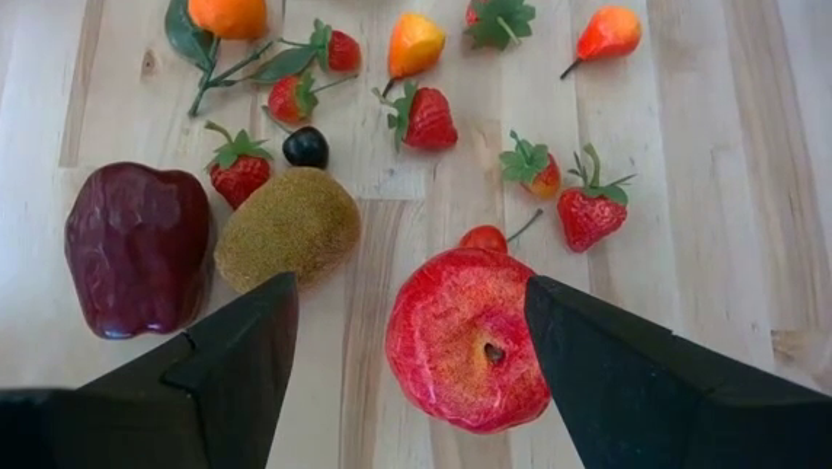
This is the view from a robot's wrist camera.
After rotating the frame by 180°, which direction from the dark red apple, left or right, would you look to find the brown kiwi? Left.
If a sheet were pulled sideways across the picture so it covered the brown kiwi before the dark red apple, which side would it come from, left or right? Right.
